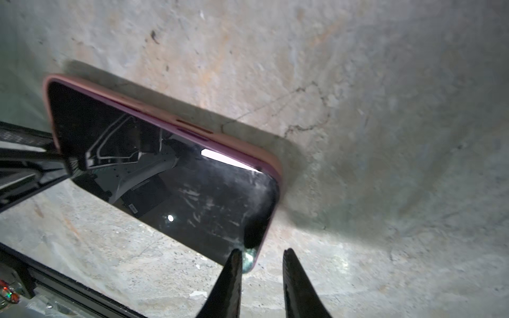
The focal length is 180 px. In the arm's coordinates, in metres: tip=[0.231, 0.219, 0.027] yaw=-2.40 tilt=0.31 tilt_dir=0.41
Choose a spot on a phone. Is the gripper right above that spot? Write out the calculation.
Phone: pixel (184, 177)
Spot straight below the gripper: (269, 228)
Error right in the image ≈ -0.045 m
Error up in the image ≈ 0.036 m
Image right, in the arm's axes = (cos(yaw), sin(yaw)) = (cos(-2.40), sin(-2.40)) = (-0.737, -0.675)
Image up, in the arm's axes = (-sin(yaw), cos(yaw)) = (0.675, -0.737)
Move = error right × image right + error up × image up = -0.045 × (-0.737, -0.675) + 0.036 × (0.675, -0.737) = (0.057, 0.004) m
New position = tip + move = (0.231, 0.219) + (0.057, 0.004) = (0.288, 0.223) m
Length of the move = √(0.057² + 0.004²) = 0.057 m
Lined up (within 0.02 m)? 0.057 ≥ 0.02, so no
